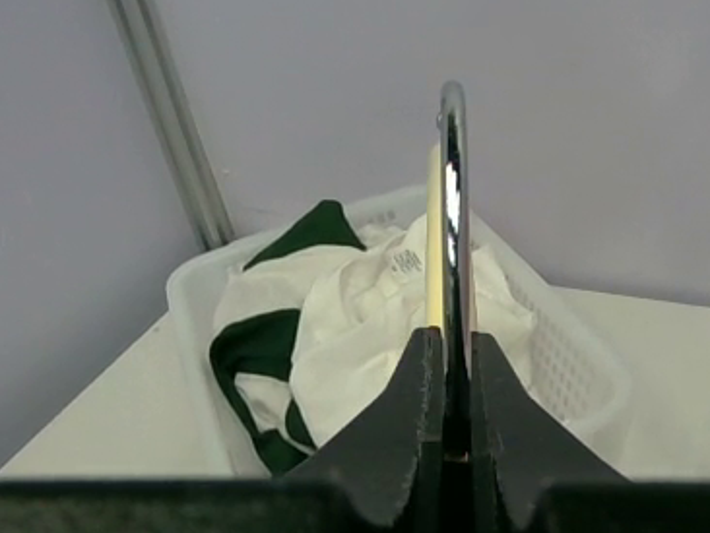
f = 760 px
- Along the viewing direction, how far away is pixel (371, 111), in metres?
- 0.715 metres
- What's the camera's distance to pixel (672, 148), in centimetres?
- 58.8 centimetres
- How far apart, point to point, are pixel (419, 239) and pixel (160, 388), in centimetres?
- 28.9 centimetres
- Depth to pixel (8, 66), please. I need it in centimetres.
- 67.8 centimetres
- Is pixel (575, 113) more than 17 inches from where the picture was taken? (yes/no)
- Yes
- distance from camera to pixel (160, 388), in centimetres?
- 72.0 centimetres
